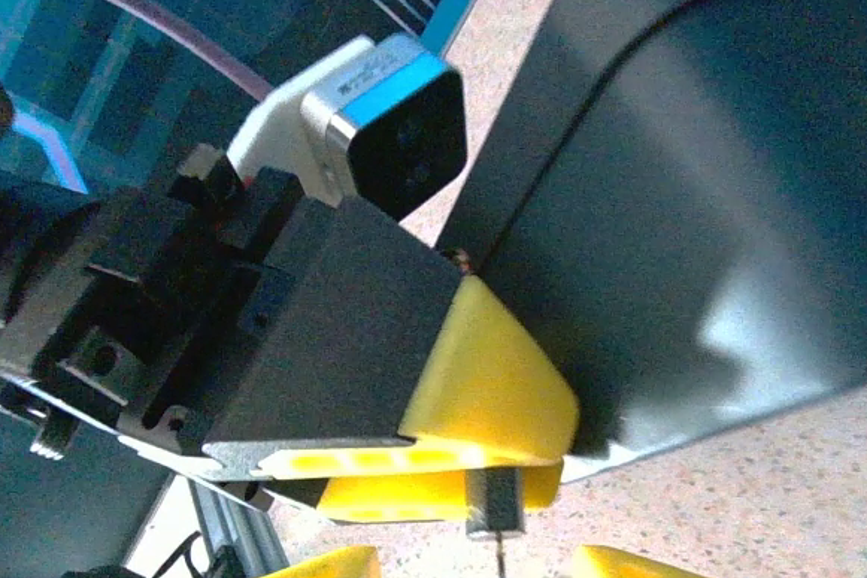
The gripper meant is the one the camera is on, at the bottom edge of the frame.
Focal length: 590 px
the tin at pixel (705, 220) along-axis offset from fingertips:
0.9 inches
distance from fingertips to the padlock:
1.3 inches
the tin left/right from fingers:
Right by 1.4 inches
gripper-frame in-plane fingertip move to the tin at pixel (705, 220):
Right by 1.4 inches and up by 2.0 inches
